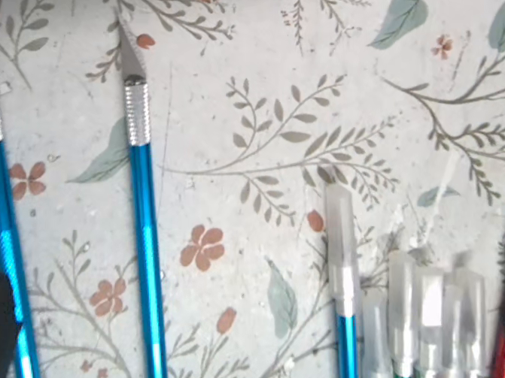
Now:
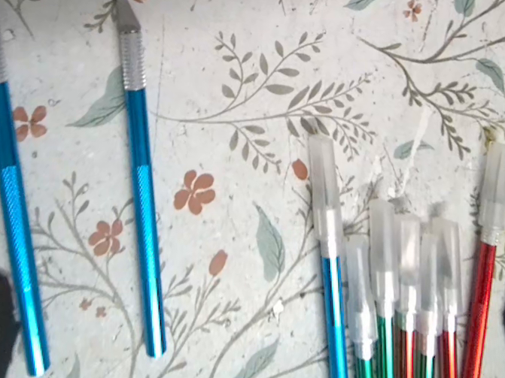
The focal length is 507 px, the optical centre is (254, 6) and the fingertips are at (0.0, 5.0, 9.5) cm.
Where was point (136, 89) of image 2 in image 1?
[141, 144]
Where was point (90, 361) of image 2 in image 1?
out of view
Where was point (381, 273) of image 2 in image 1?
[400, 329]
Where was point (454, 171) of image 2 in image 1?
[482, 218]
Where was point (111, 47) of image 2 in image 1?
[114, 98]
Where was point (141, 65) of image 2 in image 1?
[147, 116]
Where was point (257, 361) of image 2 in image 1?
out of view
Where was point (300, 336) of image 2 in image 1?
out of view
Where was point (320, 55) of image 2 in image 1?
[340, 99]
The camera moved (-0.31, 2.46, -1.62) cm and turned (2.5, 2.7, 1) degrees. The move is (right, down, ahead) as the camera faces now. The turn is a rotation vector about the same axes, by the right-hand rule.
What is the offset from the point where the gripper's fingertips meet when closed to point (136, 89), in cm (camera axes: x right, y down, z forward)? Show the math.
In image 1: (141, 144)
Lens distortion: small
Corrected for the turn = (141, 144) rotated by (-2.5, -2.7, -1) degrees = (117, 172)
Shift in y = 172 − 89 = 83 px
Pixels from centre = 172 − 6 = 166 px
Depth = (focal length × move down − pixels from centre × move ahead) ÷ shift = (507 × 2.46 − 166 × (-1.62)) ÷ 83 = (1247.22 − (-268.92)) ÷ 83 = 1516.14 ÷ 83 = 18.3 cm
Right of the camera ≈ -4.3 cm
Down from the camera ≈ 2.8 cm
Offset = (right, down, depth) − fingertips = (-4.3, 2.8, 18.3) − (0.0, 5.0, 9.5) = (-4.3, -2.2, 8.8) cm
Between the fingers? no
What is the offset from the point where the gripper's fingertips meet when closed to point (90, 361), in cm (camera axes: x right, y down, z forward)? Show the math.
In image 1: out of view, so can't triangulate
Depth ≈ 18.3 cm
Right of the camera ≈ -5.9 cm
Down from the camera ≈ 12.0 cm
Offset = (right, down, depth) − fingertips = (-5.9, 12.0, 18.3) − (0.0, 5.0, 9.5) = (-5.9, 7.0, 8.8) cm
Between the fingers? no
